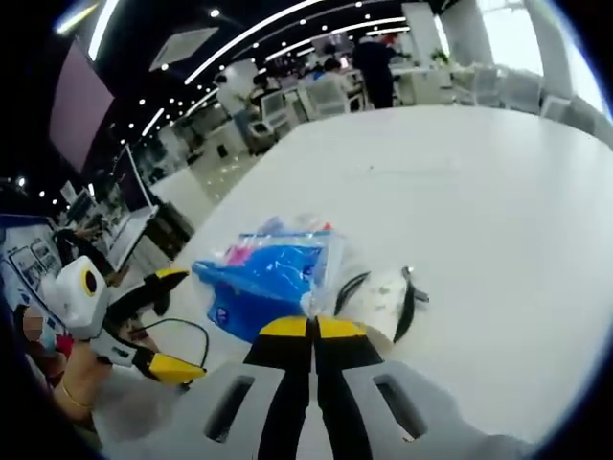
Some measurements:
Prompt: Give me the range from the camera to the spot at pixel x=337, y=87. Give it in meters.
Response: approx. 2.00 metres

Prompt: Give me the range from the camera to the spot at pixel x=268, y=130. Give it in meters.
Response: approx. 2.54 metres

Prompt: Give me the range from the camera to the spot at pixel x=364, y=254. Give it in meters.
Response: approx. 0.31 metres

